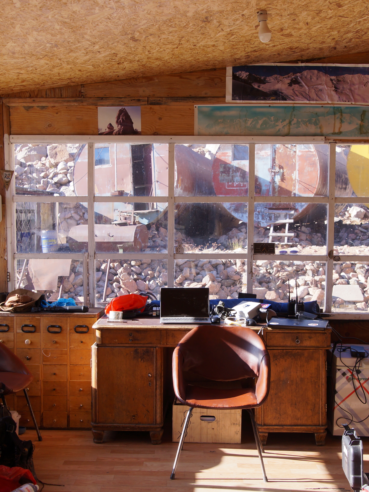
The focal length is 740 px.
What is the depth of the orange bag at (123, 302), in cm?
528.2
